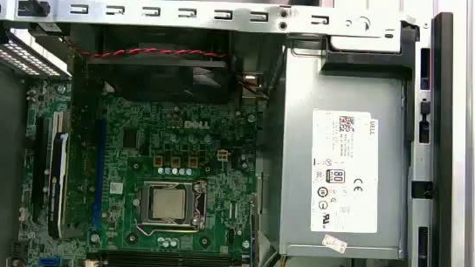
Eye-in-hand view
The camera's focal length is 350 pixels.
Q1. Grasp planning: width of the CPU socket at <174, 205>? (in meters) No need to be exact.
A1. 0.05 m

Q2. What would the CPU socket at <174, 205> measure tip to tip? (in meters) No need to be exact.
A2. 0.07 m

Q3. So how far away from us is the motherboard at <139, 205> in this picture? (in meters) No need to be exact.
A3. 0.36 m

